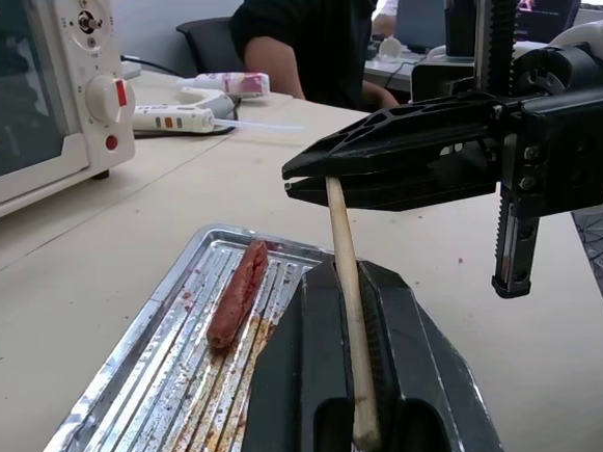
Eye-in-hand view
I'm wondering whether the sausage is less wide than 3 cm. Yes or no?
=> yes
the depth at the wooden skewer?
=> It's about 6.3 cm away.
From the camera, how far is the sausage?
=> Somewhere near 24.9 cm.
